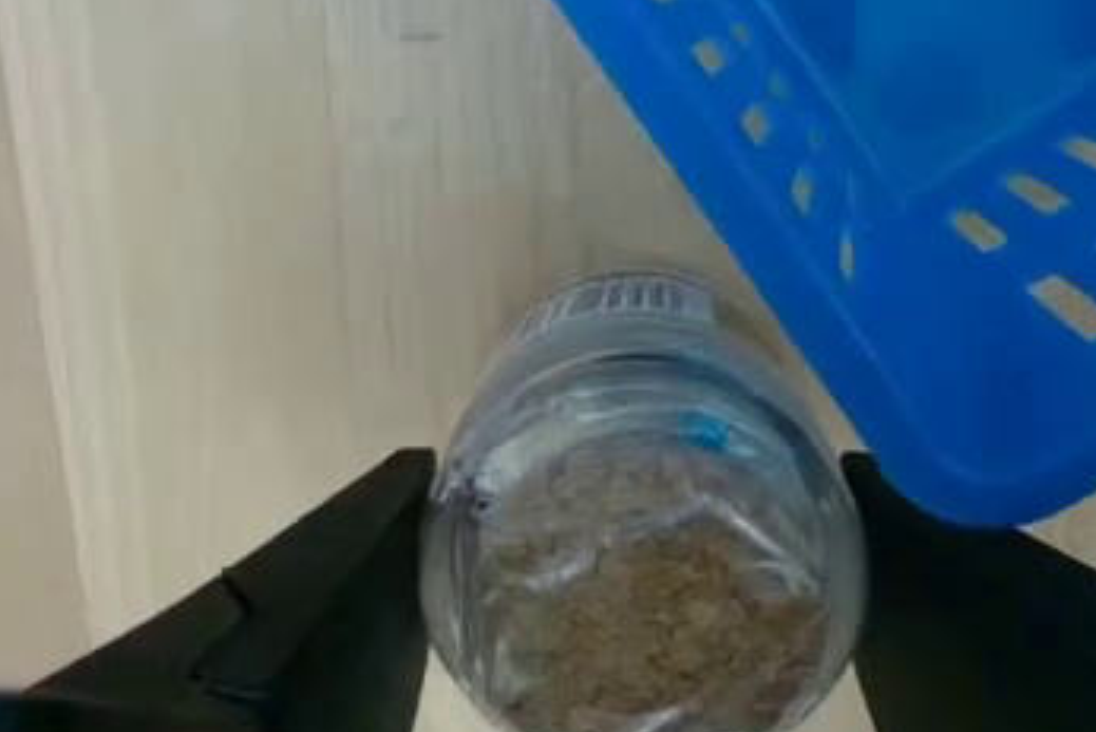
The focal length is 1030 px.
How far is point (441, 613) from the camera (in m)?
0.085
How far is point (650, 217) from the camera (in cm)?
13.1
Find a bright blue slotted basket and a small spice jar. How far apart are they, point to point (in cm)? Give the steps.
Bright blue slotted basket: pixel (1050, 7), depth: about 11.7 cm
Small spice jar: pixel (641, 533), depth: about 7.9 cm
Offset across the image: about 7.3 cm
Depth offset = 11.7 - 7.9 = 3.8 cm
Total distance = sqrt(offset across the image^2 + depth offset^2) = sqrt(7.3^2 + 3.8^2) = 8.2 cm
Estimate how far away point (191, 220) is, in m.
0.140
